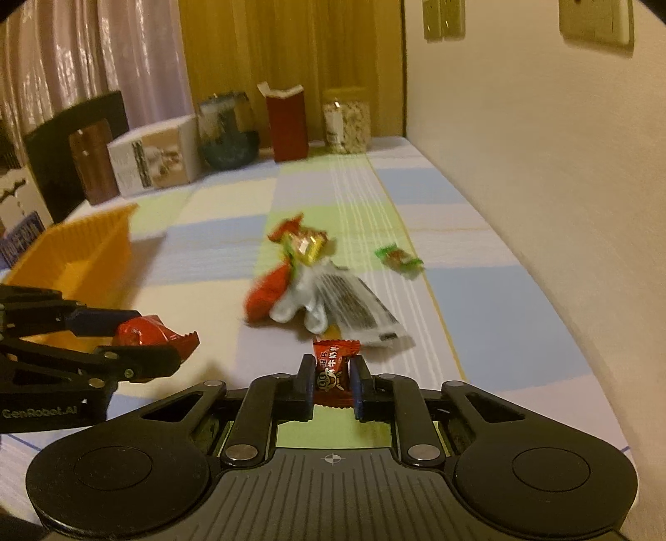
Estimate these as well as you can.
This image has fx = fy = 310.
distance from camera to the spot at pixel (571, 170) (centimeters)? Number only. 20.1
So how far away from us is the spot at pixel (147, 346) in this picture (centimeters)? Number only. 14.7
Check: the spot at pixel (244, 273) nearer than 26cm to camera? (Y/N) N
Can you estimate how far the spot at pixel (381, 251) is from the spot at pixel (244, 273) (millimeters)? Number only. 147
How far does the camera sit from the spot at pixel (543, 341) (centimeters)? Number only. 22.3
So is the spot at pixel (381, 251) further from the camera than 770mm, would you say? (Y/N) N
